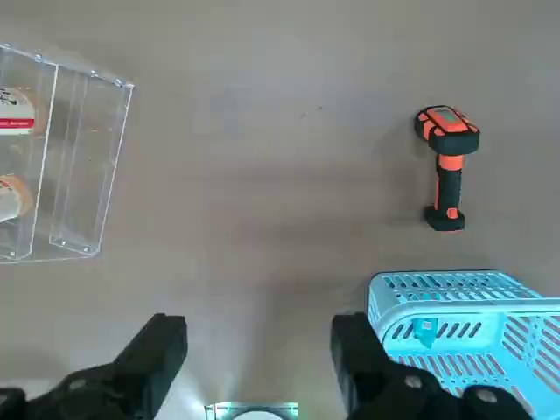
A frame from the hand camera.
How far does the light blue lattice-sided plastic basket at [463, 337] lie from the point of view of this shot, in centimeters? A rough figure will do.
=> Approximately 67 cm.
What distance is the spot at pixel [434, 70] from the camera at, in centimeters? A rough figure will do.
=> Approximately 53 cm.
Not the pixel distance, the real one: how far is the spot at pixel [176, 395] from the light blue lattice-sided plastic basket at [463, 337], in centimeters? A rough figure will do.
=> Approximately 60 cm.
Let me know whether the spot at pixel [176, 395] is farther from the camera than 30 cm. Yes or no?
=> Yes.
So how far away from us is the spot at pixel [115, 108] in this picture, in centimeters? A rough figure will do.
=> Approximately 56 cm.
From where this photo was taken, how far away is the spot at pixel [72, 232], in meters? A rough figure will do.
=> Approximately 0.62 m.
